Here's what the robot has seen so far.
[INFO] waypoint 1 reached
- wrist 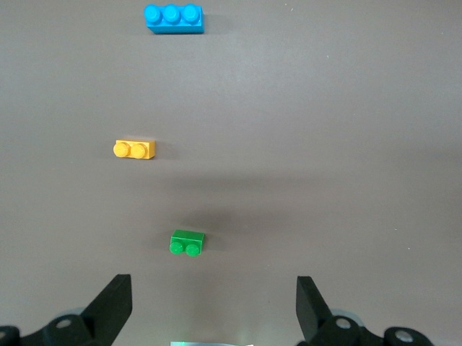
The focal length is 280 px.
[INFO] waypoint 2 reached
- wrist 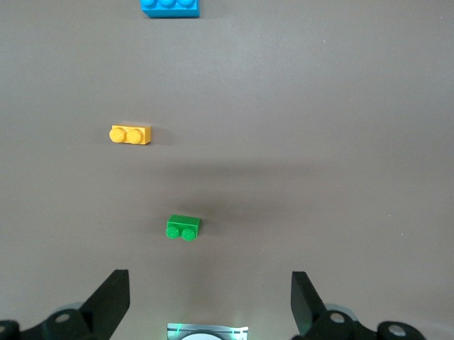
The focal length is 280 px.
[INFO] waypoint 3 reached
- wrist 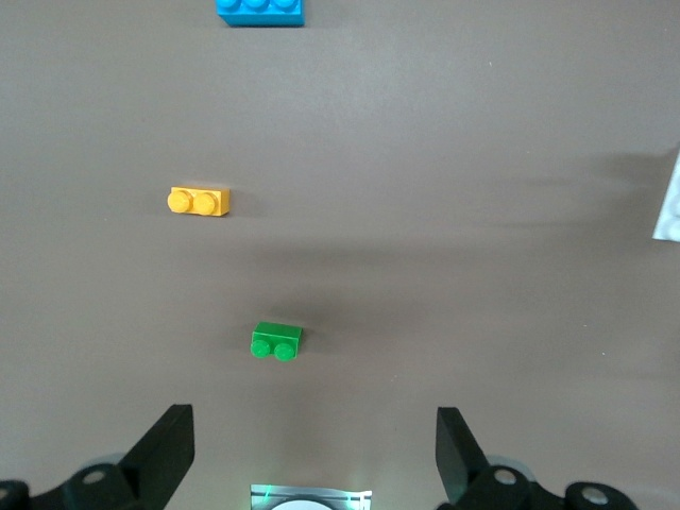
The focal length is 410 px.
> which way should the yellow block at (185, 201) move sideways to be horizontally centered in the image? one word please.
right
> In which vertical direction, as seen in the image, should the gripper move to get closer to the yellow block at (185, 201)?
up
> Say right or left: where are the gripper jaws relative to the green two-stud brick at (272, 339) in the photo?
right
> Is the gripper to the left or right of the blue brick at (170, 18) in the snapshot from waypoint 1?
right
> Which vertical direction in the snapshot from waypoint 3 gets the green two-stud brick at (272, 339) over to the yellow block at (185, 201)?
up
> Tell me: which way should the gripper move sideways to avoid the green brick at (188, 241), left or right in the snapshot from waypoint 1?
right
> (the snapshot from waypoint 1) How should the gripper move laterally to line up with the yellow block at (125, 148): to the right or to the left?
left
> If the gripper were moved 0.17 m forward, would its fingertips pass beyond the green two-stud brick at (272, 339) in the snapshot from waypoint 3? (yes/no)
no
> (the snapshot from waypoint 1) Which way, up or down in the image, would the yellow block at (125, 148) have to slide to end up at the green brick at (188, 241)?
down
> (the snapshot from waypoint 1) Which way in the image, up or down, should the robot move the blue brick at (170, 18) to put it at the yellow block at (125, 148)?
down
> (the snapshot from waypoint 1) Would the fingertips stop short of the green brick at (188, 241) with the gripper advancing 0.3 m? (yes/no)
yes
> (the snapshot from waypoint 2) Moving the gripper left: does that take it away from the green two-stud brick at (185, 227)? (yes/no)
no
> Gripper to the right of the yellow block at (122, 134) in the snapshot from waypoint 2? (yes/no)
yes
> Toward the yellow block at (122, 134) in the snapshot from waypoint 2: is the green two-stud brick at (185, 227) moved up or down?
up
